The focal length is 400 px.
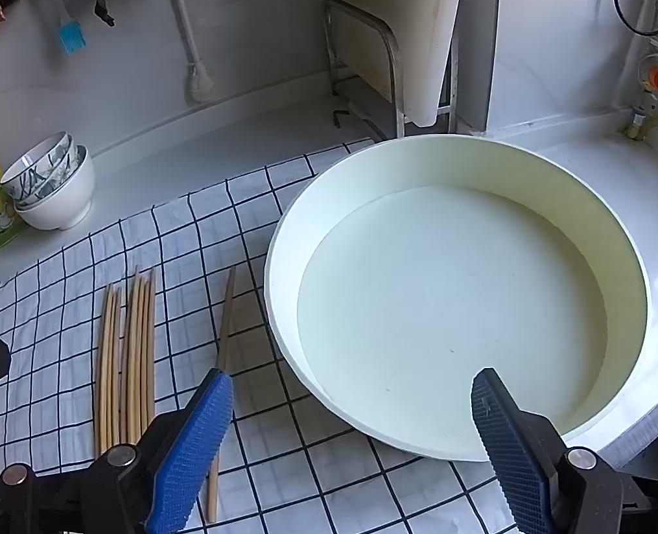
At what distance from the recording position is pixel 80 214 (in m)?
0.485

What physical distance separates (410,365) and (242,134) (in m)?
0.422

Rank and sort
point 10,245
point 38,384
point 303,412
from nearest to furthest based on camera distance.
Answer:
point 303,412 → point 38,384 → point 10,245

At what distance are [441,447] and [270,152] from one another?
0.416 meters

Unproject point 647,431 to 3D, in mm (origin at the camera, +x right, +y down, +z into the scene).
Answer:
(258, 132, 225)

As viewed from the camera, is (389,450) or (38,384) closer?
(389,450)

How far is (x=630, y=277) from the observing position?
0.801 ft

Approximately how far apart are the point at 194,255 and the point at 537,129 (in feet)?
1.395

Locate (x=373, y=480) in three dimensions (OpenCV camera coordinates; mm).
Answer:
(30, 149, 249)

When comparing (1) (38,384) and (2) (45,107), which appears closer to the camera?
(1) (38,384)

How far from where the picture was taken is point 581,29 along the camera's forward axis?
13.14 inches

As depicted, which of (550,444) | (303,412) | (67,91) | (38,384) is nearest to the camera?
(550,444)

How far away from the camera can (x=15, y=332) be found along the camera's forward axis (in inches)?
15.03

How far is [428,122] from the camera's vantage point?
378 mm

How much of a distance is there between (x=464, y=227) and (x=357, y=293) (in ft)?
0.393

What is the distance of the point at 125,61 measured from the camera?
0.451m

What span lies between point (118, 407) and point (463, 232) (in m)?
0.351

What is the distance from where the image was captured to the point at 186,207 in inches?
16.87

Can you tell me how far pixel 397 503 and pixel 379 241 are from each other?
0.219 m

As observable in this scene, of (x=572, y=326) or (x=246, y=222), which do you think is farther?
(x=246, y=222)

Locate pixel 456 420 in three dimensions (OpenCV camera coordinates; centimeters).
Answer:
(8.5, 10.4, 24.6)

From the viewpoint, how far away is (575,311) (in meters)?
0.281

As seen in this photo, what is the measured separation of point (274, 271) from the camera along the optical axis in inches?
11.09
